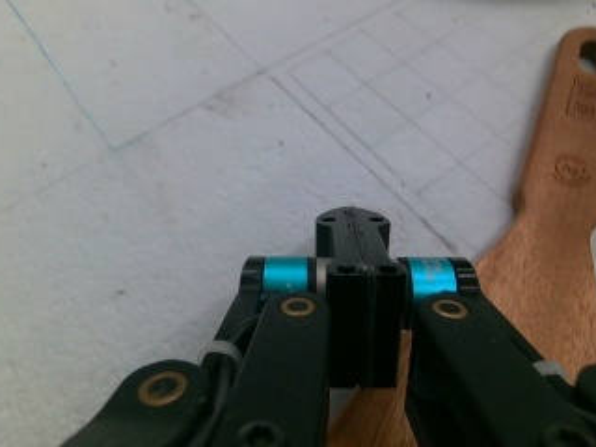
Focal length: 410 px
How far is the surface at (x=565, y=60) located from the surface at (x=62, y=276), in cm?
18.9 cm.
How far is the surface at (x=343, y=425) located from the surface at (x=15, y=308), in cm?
9.5 cm.
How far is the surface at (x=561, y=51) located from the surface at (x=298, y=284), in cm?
15.0 cm.
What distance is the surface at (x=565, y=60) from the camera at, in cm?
14.9 cm.
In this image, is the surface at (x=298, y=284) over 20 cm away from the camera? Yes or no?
No.
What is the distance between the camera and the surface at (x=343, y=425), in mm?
81 mm.
